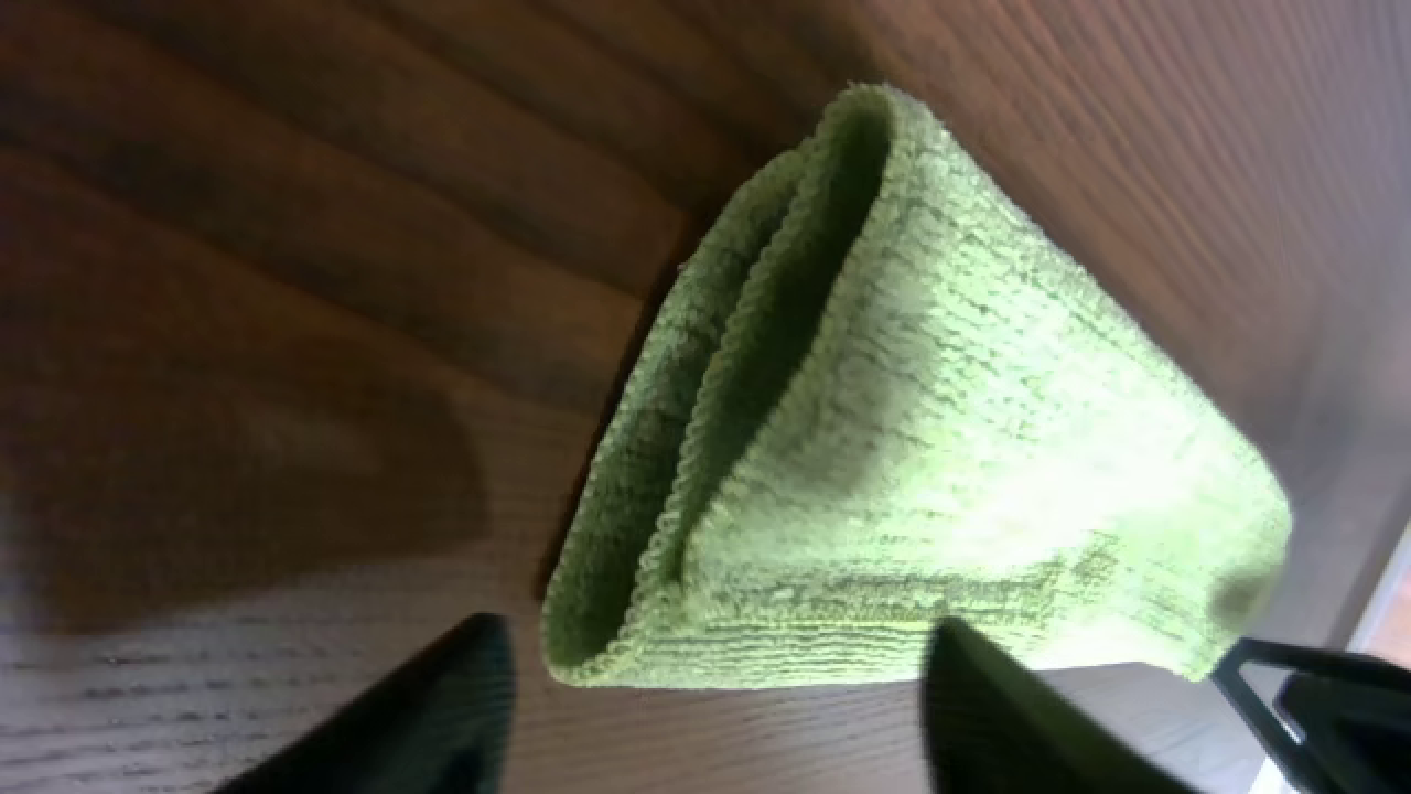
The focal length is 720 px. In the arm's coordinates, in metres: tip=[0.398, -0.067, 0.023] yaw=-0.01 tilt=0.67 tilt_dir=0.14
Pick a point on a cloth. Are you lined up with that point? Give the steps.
Cloth: pixel (913, 444)
Spot straight below the gripper: (628, 585)
Offset right in the picture: about 0.049 m
Offset up in the picture: about 0.014 m
Picture right, in the arm's axes = (cos(yaw), sin(yaw)) = (cos(-0.01), sin(-0.01)) = (1.000, -0.010)
Picture up, in the arm's axes = (-sin(yaw), cos(yaw)) = (0.010, 1.000)
Move = offset right * picture right + offset up * picture up = 0.049 * (1.000, -0.010) + 0.014 * (0.010, 1.000) = (0.049, 0.014) m
Target = tip + move = (0.398, -0.067) + (0.049, 0.014) = (0.447, -0.053) m
Distance to move = sqrt(0.049^2 + 0.014^2) = 0.051 m
Lined up (within 0.02 m)? 0.051 >= 0.02, so no
